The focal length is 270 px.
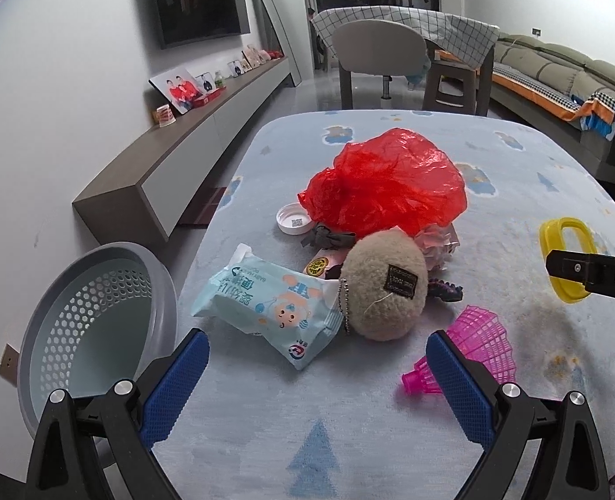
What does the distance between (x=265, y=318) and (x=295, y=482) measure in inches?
4.34

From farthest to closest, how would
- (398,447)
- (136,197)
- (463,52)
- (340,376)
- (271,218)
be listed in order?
(463,52) > (136,197) > (271,218) > (340,376) > (398,447)

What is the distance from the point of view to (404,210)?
21.5 centimetres

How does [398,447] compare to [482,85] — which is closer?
[398,447]

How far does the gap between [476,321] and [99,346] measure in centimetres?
46.8

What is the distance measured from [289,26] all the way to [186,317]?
347.6 centimetres

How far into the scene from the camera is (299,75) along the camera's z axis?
283.8 cm

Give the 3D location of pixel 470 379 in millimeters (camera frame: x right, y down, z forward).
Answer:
(53, 42, 70)

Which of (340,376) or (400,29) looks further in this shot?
(400,29)

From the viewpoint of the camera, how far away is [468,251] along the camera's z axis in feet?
0.752

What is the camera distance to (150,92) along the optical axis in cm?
90.8

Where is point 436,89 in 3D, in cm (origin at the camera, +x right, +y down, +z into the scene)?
(72.3, -92.0, 122.5)

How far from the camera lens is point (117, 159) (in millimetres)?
757

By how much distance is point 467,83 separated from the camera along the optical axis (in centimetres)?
111.2

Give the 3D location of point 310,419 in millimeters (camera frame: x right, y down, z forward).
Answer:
(1, 108, 150)

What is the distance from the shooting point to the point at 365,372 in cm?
16.9

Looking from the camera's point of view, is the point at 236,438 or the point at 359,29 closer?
the point at 236,438

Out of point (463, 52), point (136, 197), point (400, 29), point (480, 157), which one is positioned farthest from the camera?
point (463, 52)

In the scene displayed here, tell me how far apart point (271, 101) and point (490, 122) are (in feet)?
7.533

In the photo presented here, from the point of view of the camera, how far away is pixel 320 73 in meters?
3.260

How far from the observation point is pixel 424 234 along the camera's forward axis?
21.0 centimetres

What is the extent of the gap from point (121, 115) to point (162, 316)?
3.310ft

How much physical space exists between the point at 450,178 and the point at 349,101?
3.939 ft
